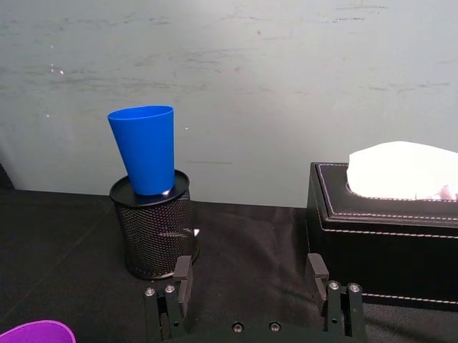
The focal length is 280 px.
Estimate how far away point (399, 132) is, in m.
0.59
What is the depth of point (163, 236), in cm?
28.9
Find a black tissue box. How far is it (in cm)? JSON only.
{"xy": [387, 242], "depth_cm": 23.9}
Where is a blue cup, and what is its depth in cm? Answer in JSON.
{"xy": [146, 150], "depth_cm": 26.1}
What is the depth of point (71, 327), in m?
0.26
